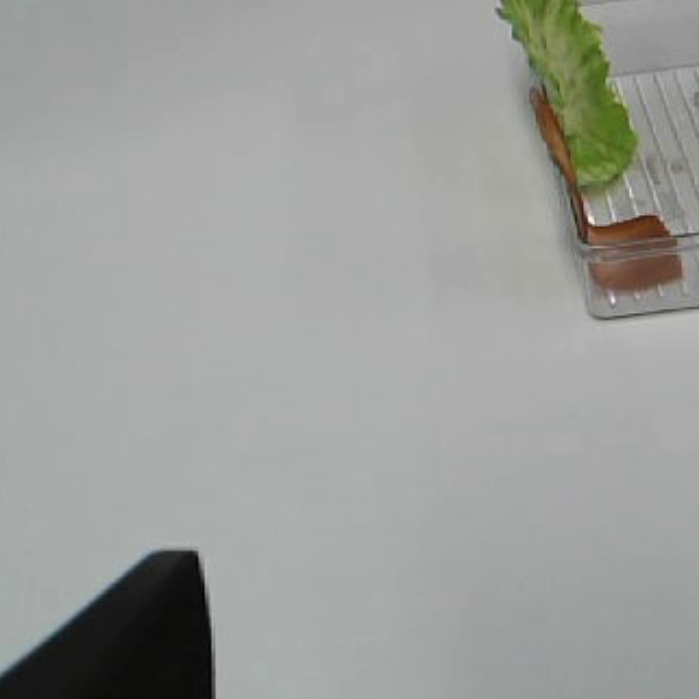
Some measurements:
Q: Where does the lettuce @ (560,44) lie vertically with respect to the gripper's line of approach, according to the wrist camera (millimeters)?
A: Offset is 21 mm up.
